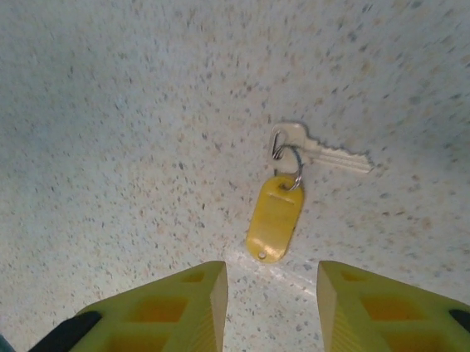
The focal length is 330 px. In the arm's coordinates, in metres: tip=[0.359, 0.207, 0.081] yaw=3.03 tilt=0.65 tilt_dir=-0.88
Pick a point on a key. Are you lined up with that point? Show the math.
Key: pixel (320, 150)
Spot straight below the gripper: (342, 224)
Offset right in the image ≈ -0.011 m
Offset up in the image ≈ 0.035 m
Image right, in the arm's axes = (cos(yaw), sin(yaw)) = (cos(3.03), sin(3.03)) = (-0.994, 0.111)
Image up, in the arm's axes = (-sin(yaw), cos(yaw)) = (-0.111, -0.994)
Move = offset right × image right + offset up × image up = -0.011 × (-0.994, 0.111) + 0.035 × (-0.111, -0.994) = (0.007, -0.036) m
Target = tip + move = (0.359, 0.207) + (0.007, -0.036) = (0.366, 0.171) m
Distance to move = √(0.007² + (-0.036)²) = 0.037 m
Lined up (within 0.02 m)? 0.037 ≥ 0.02, so no
